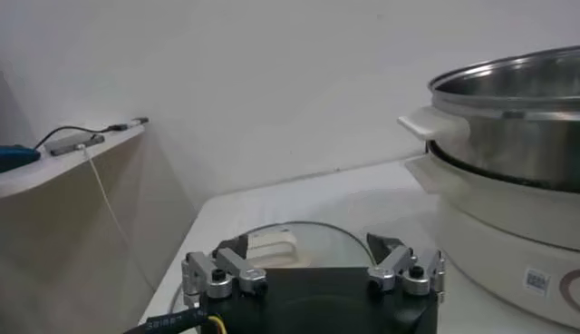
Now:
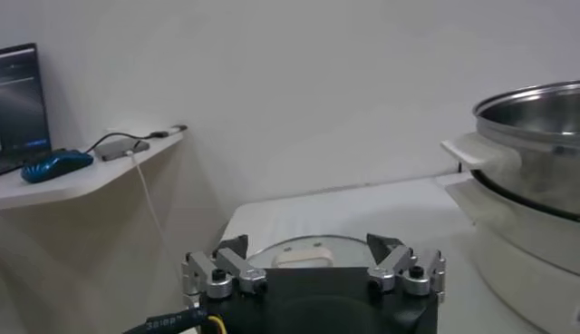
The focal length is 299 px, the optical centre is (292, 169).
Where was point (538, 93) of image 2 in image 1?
[490, 69]
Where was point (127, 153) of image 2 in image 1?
[78, 147]
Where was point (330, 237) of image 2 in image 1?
[298, 223]
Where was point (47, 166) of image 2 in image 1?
out of view
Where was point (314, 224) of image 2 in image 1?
[282, 212]
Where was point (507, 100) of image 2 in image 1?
[460, 76]
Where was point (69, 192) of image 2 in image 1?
[7, 189]
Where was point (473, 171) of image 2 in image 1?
[429, 144]
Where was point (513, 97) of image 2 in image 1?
[466, 73]
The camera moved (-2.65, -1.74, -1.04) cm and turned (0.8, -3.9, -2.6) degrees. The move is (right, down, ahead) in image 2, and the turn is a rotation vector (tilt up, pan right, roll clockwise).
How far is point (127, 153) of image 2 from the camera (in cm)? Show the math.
Same point in image 1: (78, 147)
Lens distortion: small
With the camera's turn undone = (78, 147) rotated by (-0.8, 3.9, 2.6) degrees = (109, 143)
Shift in x = 109 - 127 = -18 px
Pixels from centre = 109 - 292 = -183 px
Depth = (focal length · move right - pixels from centre · move ahead) / shift = (299 · (-2.65) - (-183) · (-1.04)) / (-18) = (-792.35 - 190.32) / (-18) = -982.67 / (-18) = 54.6 cm
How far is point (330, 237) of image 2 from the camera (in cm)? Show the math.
Same point in image 1: (298, 223)
Lens distortion: small
With the camera's turn undone = (298, 223) rotated by (-0.8, 3.9, 2.6) degrees = (316, 228)
Shift in x = 316 - 330 = -14 px
Pixels from centre = 316 - 292 = 24 px
Depth = (focal length · move right - pixels from centre · move ahead) / shift = (299 · (-2.65) - 24 · (-1.04)) / (-14) = (-792.35 - (-24.96)) / (-14) = -767.39 / (-14) = 54.8 cm
